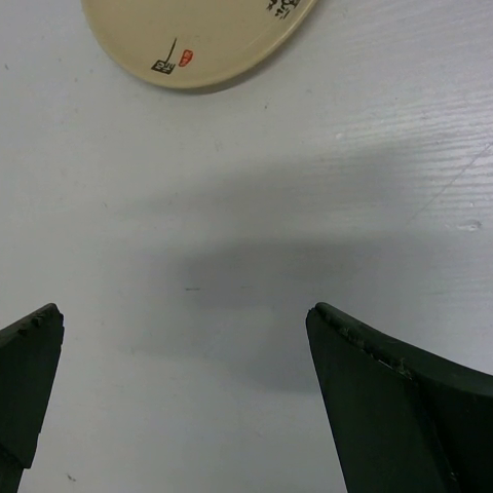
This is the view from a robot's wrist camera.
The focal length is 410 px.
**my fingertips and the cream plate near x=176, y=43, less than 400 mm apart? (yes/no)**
yes

